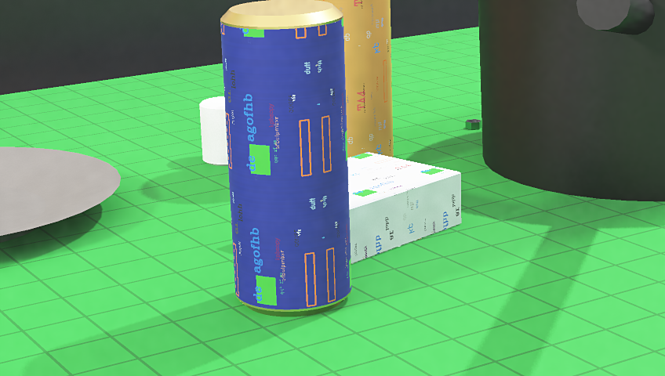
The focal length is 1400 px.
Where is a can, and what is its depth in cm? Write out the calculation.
Location: (287, 155)
Endpoints: (228, 160), (347, 155)
Span in the image = sqrt((347 - 228)^2 + (160 - 155)^2) = 119 px
True span: about 5.2 cm
Depth = focal length * true span / span in the image = 1400 * 5.2 / 119 = 61.2 cm
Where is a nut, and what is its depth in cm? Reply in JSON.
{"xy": [473, 124], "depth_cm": 93.7}
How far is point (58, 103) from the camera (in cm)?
106.2
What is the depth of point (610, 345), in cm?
57.8
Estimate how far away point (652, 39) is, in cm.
74.3
